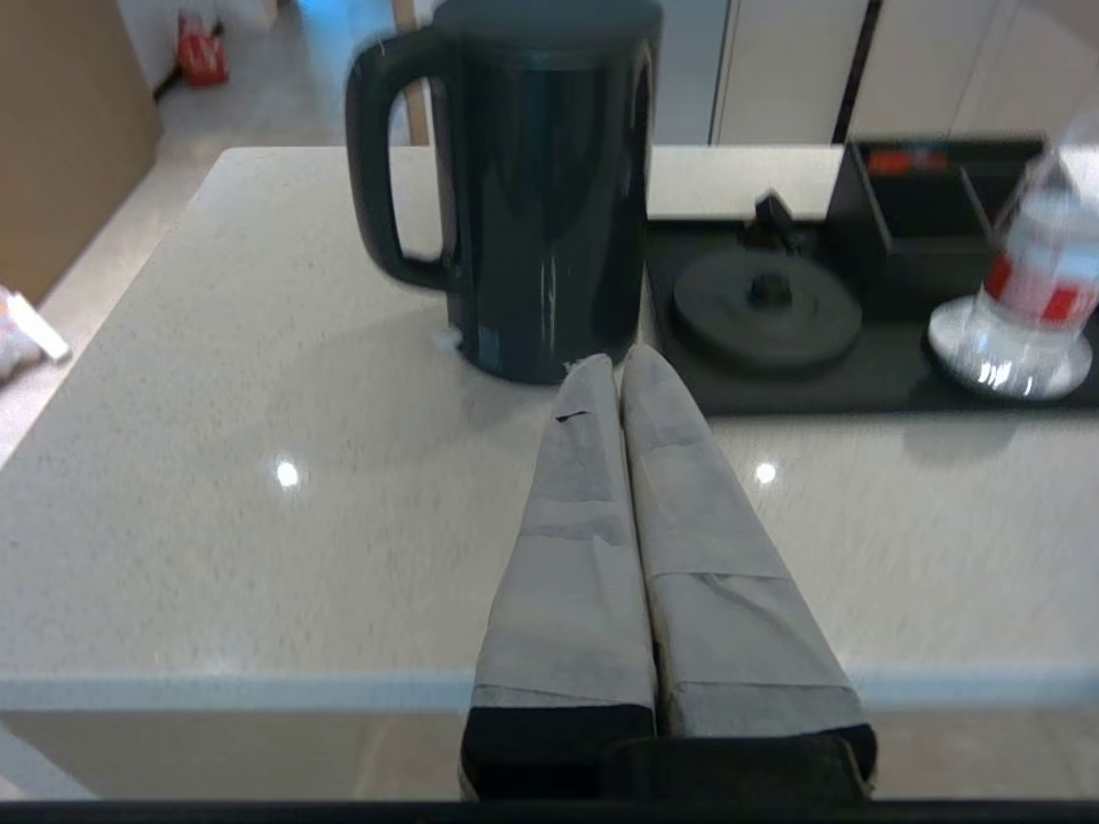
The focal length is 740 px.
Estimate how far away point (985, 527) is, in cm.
43.7
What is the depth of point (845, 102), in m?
1.873
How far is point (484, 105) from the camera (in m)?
0.396
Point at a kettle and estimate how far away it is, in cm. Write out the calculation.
Pixel: (550, 195)
Edge pixels: (349, 172), (646, 197)
Size in the image = √((646 − 349)² + (197 − 172)²) = 298 px
Physical size ≈ 18.0 cm
Distance = focal length × physical size / size in the image = 740 × 18.0 / 298 = 44.7 cm
